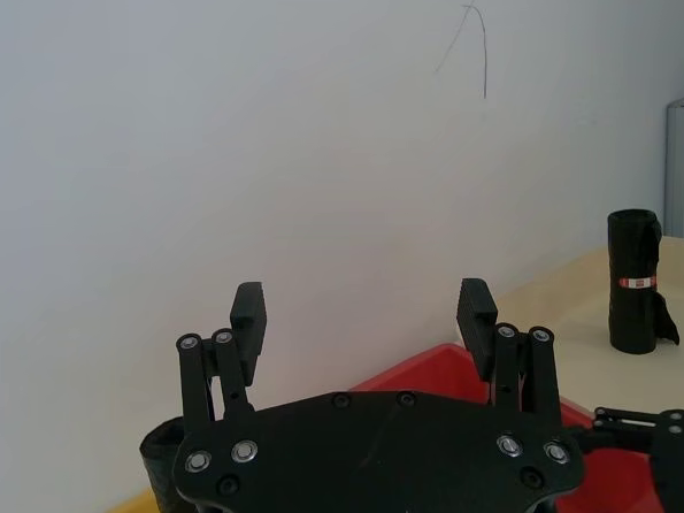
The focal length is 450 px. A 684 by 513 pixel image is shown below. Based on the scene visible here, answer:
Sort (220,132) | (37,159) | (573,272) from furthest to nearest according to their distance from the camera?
(573,272) → (220,132) → (37,159)

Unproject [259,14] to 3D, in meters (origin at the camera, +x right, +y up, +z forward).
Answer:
(-0.073, 0.214, 0.399)

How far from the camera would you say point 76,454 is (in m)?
0.404

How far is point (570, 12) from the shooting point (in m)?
0.602

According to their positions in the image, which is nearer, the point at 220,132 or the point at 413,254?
the point at 220,132

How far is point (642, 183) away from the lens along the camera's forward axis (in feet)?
2.520

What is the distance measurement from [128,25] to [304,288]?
0.291 metres

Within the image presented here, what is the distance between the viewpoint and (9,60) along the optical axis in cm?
32.4

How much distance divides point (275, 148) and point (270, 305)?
6.40 inches

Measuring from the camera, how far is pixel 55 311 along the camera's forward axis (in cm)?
38.0

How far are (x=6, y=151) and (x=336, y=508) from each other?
1.217 feet

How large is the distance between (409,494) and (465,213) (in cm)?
53.3

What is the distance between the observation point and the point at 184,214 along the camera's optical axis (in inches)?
16.33

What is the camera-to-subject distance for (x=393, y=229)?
0.542 metres

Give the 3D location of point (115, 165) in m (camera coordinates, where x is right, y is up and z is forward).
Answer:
(-0.186, 0.075, 0.373)

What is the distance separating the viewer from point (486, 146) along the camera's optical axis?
0.588 meters

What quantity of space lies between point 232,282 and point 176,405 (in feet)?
0.435

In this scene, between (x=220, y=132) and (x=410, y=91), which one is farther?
(x=410, y=91)

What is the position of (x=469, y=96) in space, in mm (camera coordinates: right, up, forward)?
(158, 198, 555)

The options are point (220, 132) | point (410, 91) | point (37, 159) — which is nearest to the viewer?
point (37, 159)

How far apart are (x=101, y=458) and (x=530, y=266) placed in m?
0.600

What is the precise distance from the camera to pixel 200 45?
15.03 inches
